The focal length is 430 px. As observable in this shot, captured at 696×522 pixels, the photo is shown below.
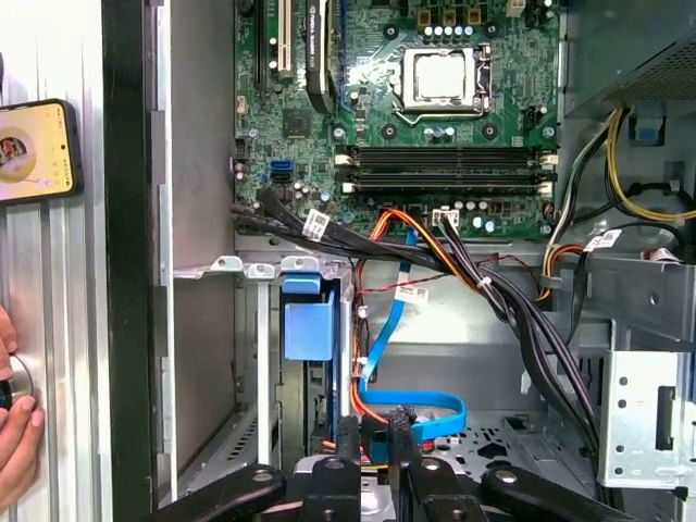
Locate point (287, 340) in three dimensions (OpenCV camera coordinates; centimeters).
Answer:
(-2.7, 3.4, 19.6)

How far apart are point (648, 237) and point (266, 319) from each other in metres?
0.283

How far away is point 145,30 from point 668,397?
271 millimetres

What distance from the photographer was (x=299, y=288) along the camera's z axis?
0.193m

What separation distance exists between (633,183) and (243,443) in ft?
1.111

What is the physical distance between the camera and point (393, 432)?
14.5cm

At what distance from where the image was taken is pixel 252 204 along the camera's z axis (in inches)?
13.15

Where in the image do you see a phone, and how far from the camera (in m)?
[37,147], 0.350 m

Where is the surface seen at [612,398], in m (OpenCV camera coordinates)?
(0.115, 0.057, 0.184)

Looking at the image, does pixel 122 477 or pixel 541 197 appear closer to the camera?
pixel 122 477

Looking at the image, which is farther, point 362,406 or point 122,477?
point 362,406

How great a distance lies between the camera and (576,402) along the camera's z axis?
0.749 feet

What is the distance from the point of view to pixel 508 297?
27.2cm

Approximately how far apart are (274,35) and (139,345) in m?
0.253

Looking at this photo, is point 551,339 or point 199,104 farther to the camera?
point 199,104

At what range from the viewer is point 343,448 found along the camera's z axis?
12.8cm

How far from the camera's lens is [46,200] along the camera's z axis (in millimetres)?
357

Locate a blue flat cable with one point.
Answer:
[437, 425]

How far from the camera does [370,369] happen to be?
0.935 ft
